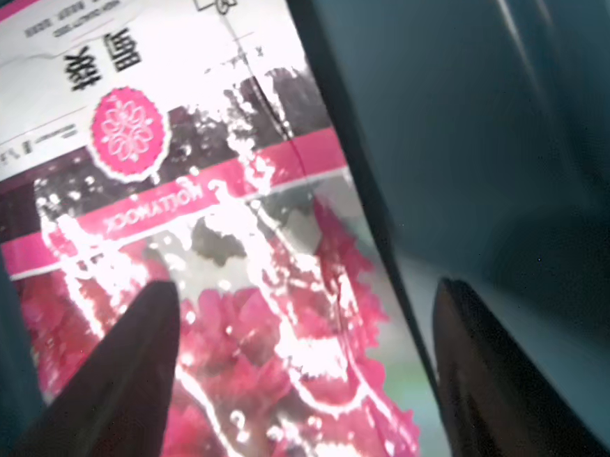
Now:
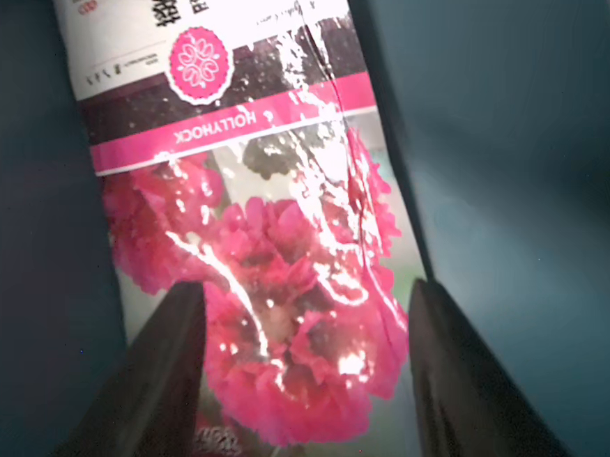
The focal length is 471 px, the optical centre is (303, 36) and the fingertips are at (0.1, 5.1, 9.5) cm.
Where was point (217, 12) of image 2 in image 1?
[145, 67]
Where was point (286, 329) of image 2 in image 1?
[259, 449]
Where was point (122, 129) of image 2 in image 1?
[38, 220]
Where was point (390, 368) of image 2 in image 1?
out of view
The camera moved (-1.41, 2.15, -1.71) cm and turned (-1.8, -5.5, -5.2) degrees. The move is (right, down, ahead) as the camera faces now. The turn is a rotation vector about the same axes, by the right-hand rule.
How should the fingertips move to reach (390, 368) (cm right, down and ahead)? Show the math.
Match in image 1: out of view, so can't triangulate
Depth ≈ 13.5 cm
Right of the camera ≈ 2.5 cm
Down from the camera ≈ 8.9 cm
Offset = (right, down, depth) - fingertips = (2.5, 8.9, 13.5) - (0.1, 5.1, 9.5) = (2.4, 3.8, 4.0) cm
Would closing now pinch that exact spot? no
